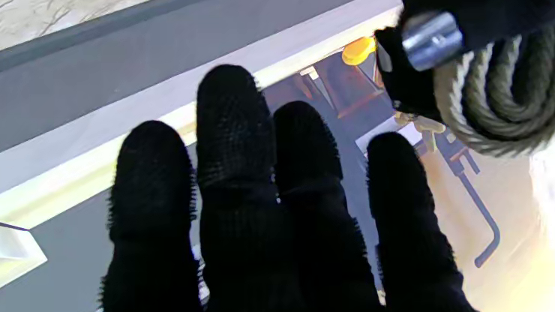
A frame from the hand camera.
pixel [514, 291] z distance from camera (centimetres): 49
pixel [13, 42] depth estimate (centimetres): 40
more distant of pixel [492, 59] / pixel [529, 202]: pixel [529, 202]
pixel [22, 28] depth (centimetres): 38
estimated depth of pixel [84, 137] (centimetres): 40
